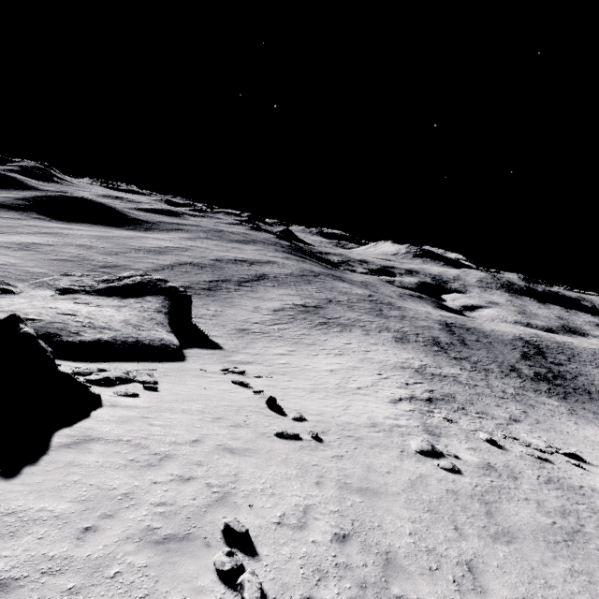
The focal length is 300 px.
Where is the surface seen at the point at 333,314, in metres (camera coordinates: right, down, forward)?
(6.20, 2.80, 54.31)

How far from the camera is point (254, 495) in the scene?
7844 mm

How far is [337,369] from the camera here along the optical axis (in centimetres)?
2809

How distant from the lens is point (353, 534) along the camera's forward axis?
7.36 m

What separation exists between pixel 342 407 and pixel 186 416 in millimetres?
9491

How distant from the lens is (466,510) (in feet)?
32.0

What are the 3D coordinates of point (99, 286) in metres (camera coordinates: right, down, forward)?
(-23.91, -1.51, 35.84)

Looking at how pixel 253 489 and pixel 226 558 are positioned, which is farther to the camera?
pixel 253 489

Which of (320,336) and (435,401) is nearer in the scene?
(435,401)

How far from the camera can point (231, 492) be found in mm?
7699

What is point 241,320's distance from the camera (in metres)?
44.6

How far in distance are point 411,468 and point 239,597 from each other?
29.1 feet

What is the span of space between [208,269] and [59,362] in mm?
56566

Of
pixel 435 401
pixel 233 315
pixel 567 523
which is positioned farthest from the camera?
pixel 233 315

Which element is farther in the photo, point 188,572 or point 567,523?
point 567,523

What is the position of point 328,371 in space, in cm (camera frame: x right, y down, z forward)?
(258, 648, 2711)

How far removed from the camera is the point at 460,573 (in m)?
7.01

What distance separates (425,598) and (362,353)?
1187 inches

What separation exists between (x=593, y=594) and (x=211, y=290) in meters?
55.9

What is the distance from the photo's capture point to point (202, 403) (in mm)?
13844

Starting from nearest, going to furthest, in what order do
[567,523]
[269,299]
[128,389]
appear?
[567,523], [128,389], [269,299]

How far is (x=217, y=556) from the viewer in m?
5.57

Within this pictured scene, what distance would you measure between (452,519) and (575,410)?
4005cm
